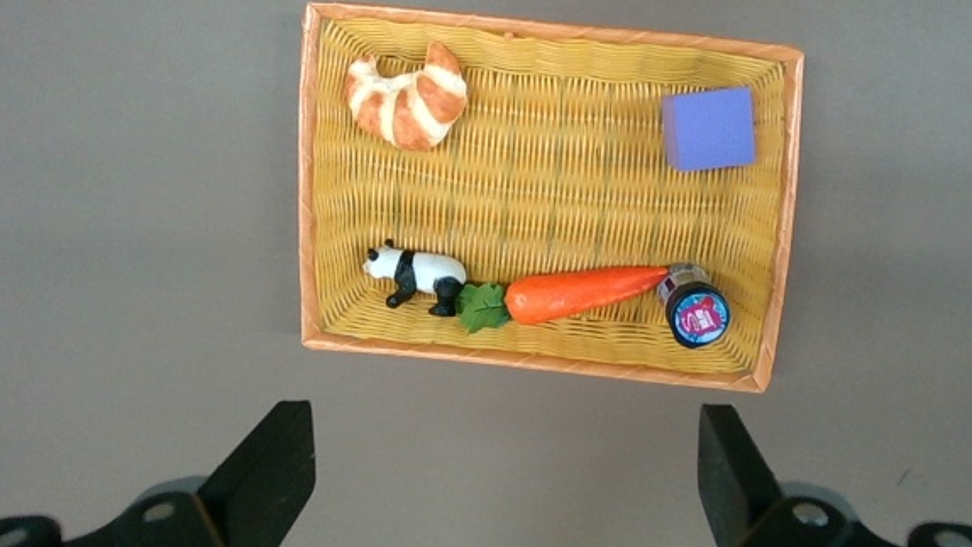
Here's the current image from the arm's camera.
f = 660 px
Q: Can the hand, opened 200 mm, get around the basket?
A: No
